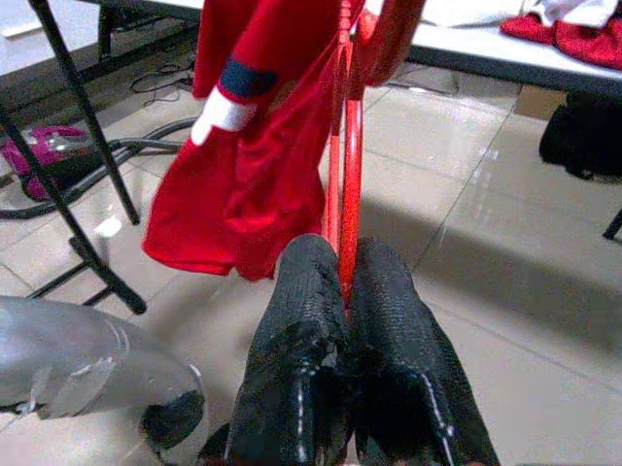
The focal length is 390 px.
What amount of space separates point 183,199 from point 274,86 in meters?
0.142

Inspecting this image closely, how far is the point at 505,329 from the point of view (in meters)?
0.960

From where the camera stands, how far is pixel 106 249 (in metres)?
1.197

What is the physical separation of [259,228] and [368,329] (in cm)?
32.2

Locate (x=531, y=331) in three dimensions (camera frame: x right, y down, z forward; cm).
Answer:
(53.8, 25.6, 95.4)

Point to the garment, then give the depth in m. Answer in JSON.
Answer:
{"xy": [254, 146], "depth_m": 0.330}

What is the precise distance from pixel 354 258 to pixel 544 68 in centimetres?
39.9

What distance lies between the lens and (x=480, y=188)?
131.4 centimetres

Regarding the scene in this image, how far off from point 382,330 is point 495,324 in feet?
3.408

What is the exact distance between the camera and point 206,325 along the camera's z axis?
97.0 cm

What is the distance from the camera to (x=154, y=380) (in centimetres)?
44.7

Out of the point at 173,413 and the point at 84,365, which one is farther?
the point at 173,413

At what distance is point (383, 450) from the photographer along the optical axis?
5.9cm

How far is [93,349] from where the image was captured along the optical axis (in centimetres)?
36.3

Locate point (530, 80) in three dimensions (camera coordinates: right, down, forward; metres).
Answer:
(0.219, -0.145, 0.391)

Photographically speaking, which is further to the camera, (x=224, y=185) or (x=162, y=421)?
(x=162, y=421)

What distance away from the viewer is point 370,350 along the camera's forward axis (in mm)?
62

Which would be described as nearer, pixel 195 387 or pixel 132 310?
pixel 195 387

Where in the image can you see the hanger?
[341,166]
